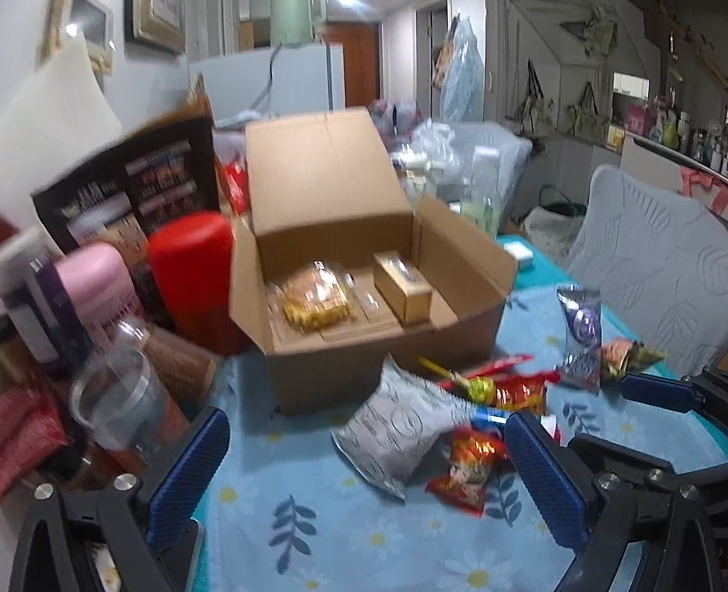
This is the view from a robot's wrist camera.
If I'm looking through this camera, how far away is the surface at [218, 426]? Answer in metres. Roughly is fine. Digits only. 0.10
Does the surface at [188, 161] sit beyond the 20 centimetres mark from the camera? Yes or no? Yes.
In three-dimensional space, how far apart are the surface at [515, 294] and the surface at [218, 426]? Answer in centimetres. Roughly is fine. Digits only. 45
